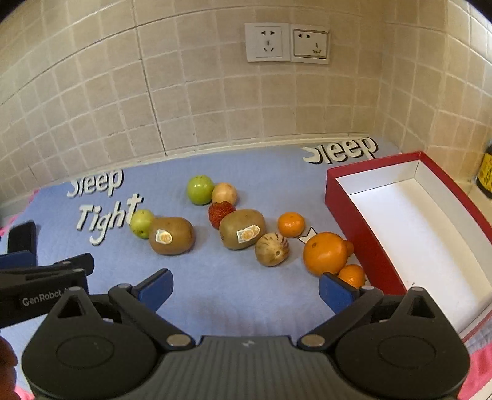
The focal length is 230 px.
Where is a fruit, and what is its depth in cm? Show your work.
Pixel: (242, 229)
Opposite edges: (220, 234), (265, 223)
Apparent span = sqrt((265 - 220)**2 + (234 - 223)**2) = 46 px
True span ~ 6.4 cm
Depth = focal length * true span / apparent span = 230 * 6.4 / 46 = 32.0 cm
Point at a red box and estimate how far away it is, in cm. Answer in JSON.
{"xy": [363, 227], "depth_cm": 25.6}
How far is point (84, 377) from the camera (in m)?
0.03
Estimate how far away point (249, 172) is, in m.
0.45
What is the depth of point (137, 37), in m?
0.30
